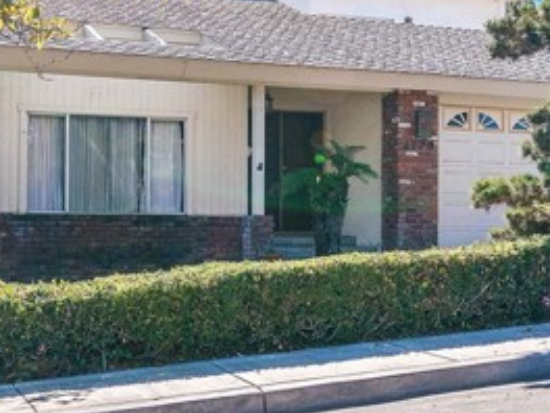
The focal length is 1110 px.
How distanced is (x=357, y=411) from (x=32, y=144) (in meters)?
8.55

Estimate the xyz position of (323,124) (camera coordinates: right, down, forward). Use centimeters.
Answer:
(85, -142, 1917)

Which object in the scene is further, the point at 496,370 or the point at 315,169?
the point at 315,169

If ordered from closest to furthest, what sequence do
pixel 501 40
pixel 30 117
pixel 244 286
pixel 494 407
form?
pixel 494 407, pixel 244 286, pixel 501 40, pixel 30 117

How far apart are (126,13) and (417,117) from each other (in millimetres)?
4772

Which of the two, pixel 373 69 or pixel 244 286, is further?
pixel 373 69

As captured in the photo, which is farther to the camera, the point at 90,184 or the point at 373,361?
the point at 90,184

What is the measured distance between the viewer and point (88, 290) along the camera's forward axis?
31.9ft

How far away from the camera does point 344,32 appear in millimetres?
19421

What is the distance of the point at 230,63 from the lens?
15260mm

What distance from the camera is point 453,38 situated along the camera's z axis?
66.8ft

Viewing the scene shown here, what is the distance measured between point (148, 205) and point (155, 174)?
1.52 ft

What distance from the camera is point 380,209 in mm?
17491

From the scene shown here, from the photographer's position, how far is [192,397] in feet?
28.0

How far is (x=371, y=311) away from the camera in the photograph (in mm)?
10707

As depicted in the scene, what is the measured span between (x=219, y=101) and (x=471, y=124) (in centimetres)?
422

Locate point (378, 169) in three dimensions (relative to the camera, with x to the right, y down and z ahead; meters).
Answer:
(1.64, -0.58, 17.65)

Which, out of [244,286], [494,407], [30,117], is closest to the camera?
[494,407]

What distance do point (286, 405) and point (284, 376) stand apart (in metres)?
0.54

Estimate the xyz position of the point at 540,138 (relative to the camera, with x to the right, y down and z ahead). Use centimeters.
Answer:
(312, -79, 1288)

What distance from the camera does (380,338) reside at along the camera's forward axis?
10736 mm

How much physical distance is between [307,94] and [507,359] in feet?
33.0

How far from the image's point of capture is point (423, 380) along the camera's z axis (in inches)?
360
